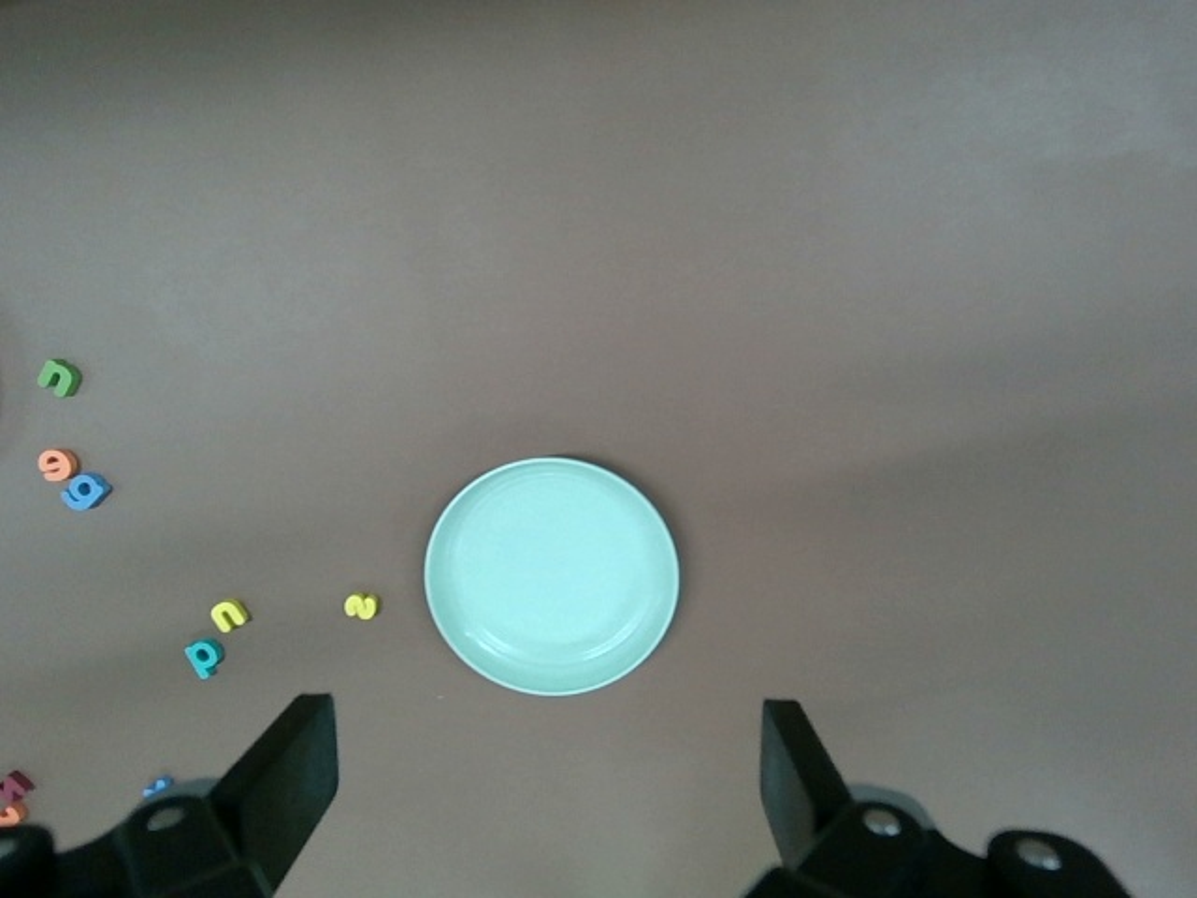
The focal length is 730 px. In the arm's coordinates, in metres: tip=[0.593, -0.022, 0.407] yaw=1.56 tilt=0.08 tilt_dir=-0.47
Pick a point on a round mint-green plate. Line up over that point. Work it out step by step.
Round mint-green plate: at (550, 565)
Spot straight below the gripper: (602, 431)
Error right in the picture ≈ -0.043 m
Error up in the picture ≈ -0.108 m
Picture right, in the arm's axes = (cos(yaw), sin(yaw)) = (cos(1.56), sin(1.56)) = (0.011, 1.000)
Picture up, in the arm's axes = (-sin(yaw), cos(yaw)) = (-1.000, 0.011)
Move = error right × picture right + error up × picture up = -0.043 × (0.011, 1.000) + (-0.108) × (-1.000, 0.011) = (0.108, -0.044) m
Goal = tip + move = (0.593, -0.022) + (0.108, -0.044) = (0.701, -0.066) m
Distance to move = √(0.108² + (-0.044)²) = 0.117 m
Lined up already (within 0.02 m)? 0.117 ≥ 0.02, so no
